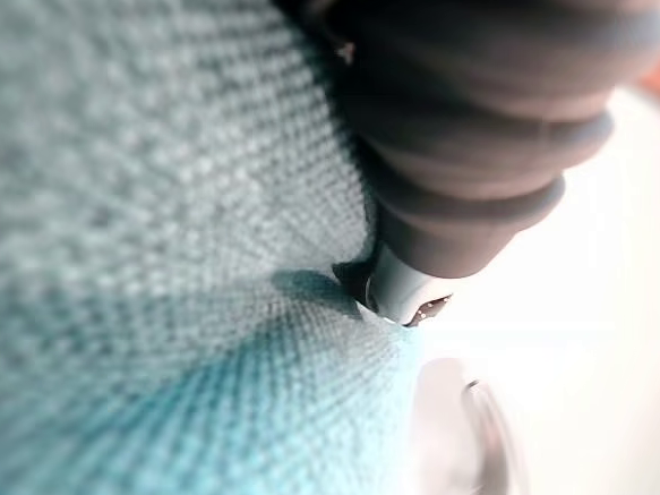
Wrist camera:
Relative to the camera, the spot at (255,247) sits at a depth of 70 millimeters.
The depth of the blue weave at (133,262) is 60 millimeters.
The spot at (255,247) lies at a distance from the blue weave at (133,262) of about 22 millimeters.
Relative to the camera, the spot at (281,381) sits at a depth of 72 millimeters.
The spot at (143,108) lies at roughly 53 millimeters from the camera.
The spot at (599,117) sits 54 millimeters from the camera.
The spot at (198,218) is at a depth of 61 millimeters.
